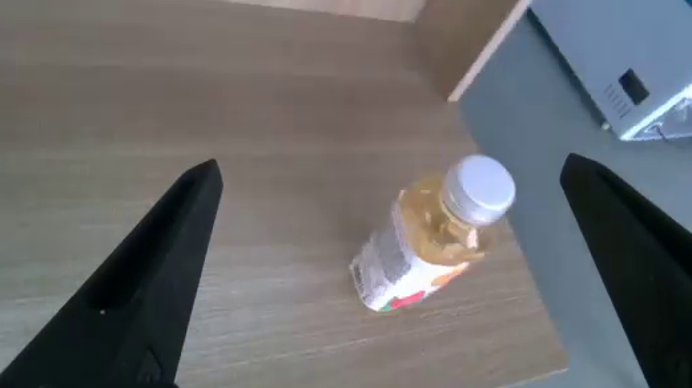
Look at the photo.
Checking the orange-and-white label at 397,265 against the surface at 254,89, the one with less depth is the orange-and-white label at 397,265.
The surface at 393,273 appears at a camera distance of thirty-two centimetres.
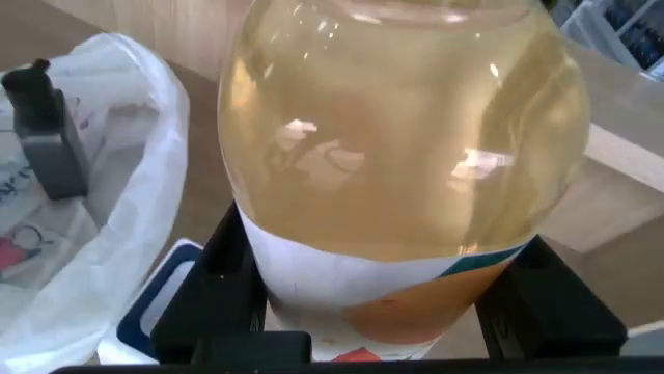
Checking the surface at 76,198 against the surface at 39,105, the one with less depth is the surface at 39,105.
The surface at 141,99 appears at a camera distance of thirty-six centimetres.
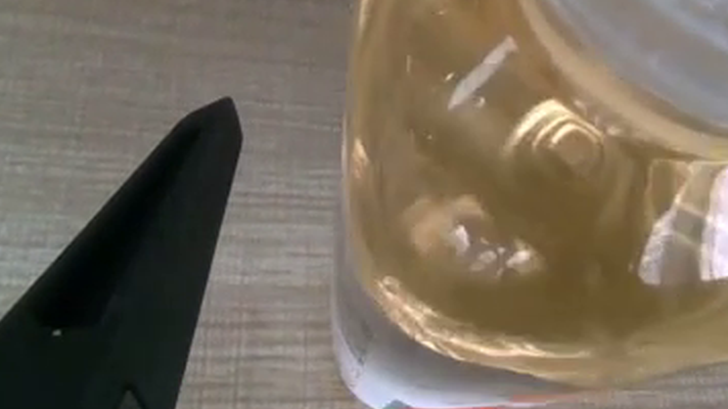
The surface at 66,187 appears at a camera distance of twenty-one centimetres.
